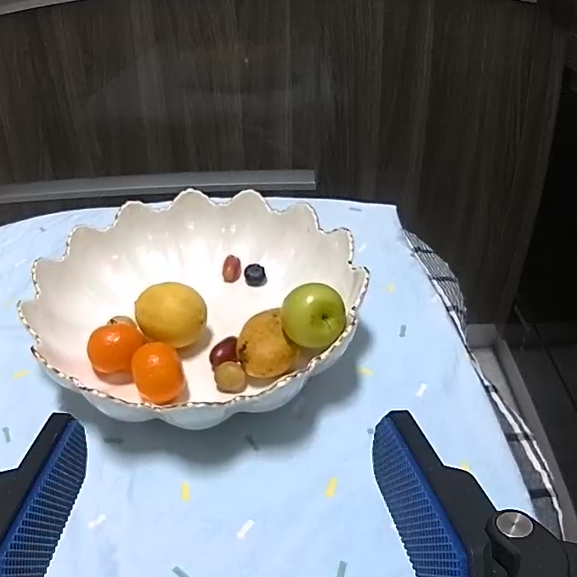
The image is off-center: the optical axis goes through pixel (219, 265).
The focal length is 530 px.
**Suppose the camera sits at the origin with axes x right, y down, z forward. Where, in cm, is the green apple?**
[5.9, 2.1, 36.5]

